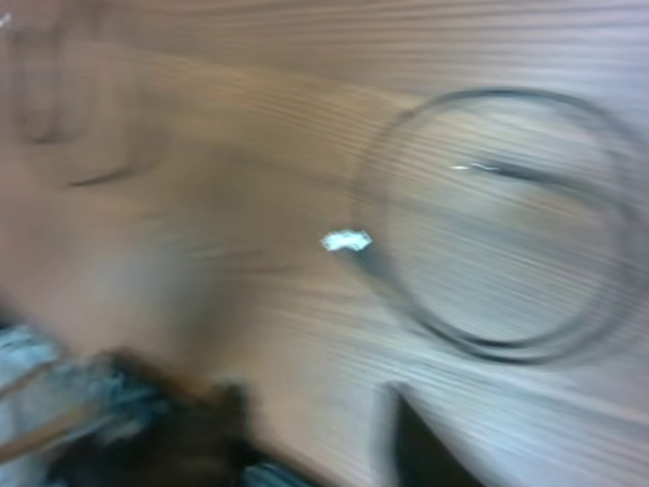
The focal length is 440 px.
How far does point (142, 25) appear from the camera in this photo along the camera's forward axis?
43.0 centimetres

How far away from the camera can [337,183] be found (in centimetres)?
36.1

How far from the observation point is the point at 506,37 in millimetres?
280

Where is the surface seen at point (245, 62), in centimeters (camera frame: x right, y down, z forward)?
(-6.9, -15.7, 38.0)

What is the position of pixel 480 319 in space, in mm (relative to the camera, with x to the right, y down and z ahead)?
(116, 57, 326)

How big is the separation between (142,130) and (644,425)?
499 mm

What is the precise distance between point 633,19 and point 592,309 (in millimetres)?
176

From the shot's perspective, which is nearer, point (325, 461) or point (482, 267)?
point (482, 267)

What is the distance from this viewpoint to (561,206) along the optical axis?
0.933 feet

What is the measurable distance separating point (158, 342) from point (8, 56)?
0.41 m

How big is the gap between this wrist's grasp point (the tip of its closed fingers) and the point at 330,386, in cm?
32.8

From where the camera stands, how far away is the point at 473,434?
34.8 cm

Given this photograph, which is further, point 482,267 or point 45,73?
point 45,73

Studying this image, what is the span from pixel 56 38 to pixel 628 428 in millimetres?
660

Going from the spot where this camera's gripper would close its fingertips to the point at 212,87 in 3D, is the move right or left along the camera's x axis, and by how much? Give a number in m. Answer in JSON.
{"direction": "left", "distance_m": 0.102}

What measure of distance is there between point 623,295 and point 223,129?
1.122 feet

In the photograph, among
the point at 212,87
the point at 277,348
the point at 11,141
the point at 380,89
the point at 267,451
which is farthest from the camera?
the point at 11,141

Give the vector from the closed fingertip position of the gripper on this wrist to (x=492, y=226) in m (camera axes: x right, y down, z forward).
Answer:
(0.119, -0.046, 0.213)

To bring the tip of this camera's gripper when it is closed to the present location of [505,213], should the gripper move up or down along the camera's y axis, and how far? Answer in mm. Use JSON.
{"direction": "up", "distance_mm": 55}

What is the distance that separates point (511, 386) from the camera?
325 mm

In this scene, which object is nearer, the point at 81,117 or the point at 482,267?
the point at 482,267

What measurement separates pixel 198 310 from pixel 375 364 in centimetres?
20.6

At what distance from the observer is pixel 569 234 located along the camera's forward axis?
286mm

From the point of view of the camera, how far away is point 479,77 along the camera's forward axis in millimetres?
293

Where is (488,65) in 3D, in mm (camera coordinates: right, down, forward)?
(109, -118, 288)

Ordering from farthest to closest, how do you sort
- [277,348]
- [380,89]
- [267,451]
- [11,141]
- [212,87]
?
[11,141] → [267,451] → [277,348] → [212,87] → [380,89]

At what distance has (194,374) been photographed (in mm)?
500
